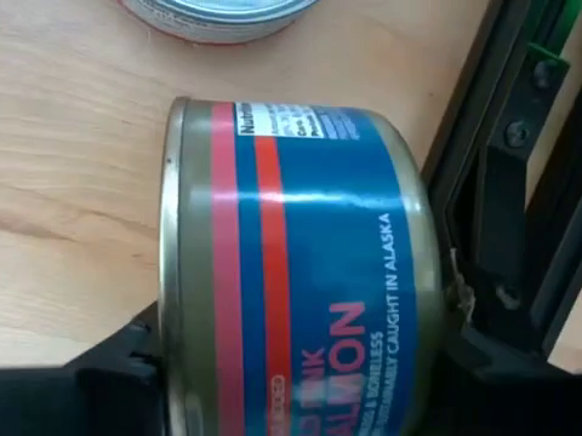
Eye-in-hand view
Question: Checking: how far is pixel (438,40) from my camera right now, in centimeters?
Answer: 15.4 cm

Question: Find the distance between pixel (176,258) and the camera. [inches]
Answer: 2.5 in

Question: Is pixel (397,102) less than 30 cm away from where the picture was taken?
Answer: Yes

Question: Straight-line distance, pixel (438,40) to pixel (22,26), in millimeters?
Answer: 143 mm

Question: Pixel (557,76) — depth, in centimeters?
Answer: 14.0 cm

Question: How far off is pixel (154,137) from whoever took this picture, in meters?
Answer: 0.131 m

